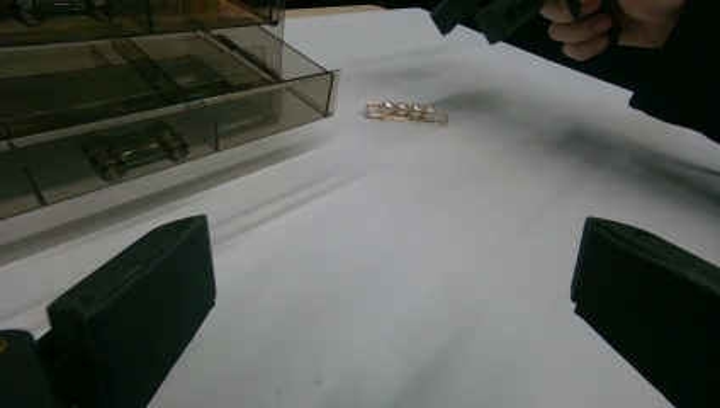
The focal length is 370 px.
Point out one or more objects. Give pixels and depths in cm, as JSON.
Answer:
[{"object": "pin", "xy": [406, 111], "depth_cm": 32.5}]

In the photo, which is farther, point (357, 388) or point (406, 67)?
point (406, 67)

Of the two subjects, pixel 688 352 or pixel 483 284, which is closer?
pixel 688 352

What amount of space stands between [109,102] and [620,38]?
0.38 m

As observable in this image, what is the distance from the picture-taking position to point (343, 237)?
0.678 ft

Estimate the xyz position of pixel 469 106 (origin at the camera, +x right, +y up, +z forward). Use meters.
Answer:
(0.111, 0.099, 0.373)

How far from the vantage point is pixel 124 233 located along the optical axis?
182 millimetres

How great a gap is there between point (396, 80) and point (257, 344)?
1.020 ft

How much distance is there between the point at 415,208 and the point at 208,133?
130mm

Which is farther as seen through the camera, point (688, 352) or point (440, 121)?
point (440, 121)

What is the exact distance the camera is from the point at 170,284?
2.77 inches

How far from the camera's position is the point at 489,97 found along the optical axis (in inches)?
15.66

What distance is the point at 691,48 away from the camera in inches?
10.76

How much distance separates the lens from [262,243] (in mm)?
193

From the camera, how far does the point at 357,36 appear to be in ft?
1.54

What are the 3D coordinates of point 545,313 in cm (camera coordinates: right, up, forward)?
(9.7, -5.7, 19.2)

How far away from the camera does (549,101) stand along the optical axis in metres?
0.42

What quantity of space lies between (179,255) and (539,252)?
8.41 inches
